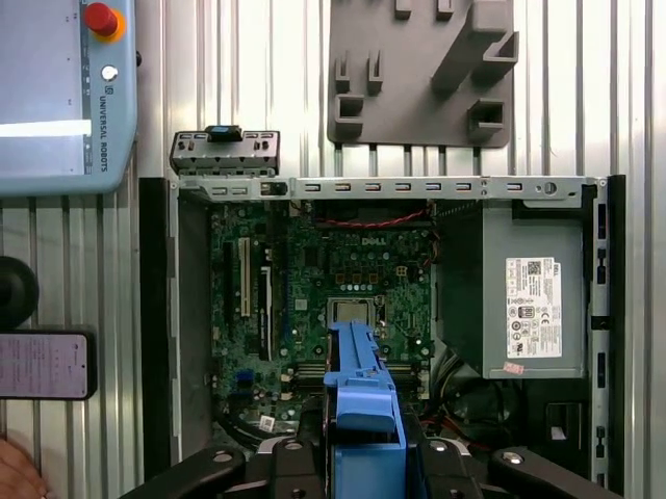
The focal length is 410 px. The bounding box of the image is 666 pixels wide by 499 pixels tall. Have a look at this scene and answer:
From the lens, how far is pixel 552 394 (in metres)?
0.329

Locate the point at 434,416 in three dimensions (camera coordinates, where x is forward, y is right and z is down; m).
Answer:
(0.430, 0.106, 0.170)

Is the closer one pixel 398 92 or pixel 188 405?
pixel 188 405

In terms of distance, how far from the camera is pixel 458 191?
29.9 centimetres

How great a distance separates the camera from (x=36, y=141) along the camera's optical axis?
0.439m

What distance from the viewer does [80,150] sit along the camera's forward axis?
17.12 inches

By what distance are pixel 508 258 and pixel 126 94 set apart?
0.406 meters

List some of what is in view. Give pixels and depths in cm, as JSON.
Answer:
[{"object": "grey power supply", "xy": [520, 292], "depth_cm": 31.5}]

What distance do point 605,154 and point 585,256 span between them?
235 millimetres

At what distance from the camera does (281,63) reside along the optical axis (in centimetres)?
46.9

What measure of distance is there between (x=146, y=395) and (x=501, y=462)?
0.274 metres

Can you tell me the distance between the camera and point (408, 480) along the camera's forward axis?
0.118 metres

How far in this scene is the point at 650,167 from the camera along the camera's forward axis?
472mm

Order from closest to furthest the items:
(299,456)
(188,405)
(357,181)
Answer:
1. (299,456)
2. (357,181)
3. (188,405)

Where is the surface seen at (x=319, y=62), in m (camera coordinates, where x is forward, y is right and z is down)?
(0.469, -0.015, -0.220)

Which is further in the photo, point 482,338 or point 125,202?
point 125,202

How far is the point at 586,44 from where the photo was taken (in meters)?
0.470

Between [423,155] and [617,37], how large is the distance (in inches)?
10.39
